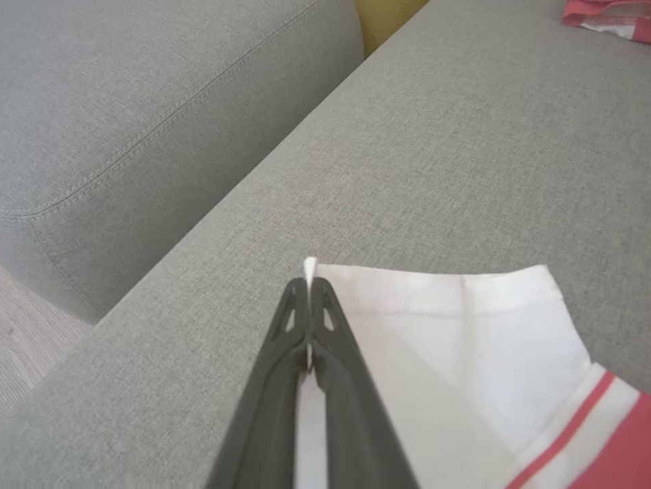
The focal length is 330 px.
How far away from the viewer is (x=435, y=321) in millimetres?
158

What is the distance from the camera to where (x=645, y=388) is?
139 millimetres

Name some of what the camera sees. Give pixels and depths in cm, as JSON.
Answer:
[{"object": "grey cushion", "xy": [77, 102], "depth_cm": 30.2}]

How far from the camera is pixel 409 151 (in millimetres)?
223

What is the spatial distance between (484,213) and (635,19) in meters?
0.249

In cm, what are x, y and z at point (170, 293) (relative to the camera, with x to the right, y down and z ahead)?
(-9.3, 3.0, 19.2)

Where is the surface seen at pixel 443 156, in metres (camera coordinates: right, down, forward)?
(0.075, -0.056, 0.217)

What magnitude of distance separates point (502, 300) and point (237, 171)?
31.6cm

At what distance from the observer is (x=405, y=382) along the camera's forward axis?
0.144 meters

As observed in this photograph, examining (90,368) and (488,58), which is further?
(488,58)

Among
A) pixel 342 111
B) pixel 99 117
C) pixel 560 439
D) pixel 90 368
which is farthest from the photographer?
pixel 99 117

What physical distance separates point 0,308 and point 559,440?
2.753ft

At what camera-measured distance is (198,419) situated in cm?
14.4

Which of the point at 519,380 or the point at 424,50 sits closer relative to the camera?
the point at 519,380

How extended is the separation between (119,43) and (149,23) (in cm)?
4.3

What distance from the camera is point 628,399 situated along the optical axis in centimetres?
12.6

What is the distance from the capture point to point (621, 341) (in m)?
0.149

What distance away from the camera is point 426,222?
0.622 ft
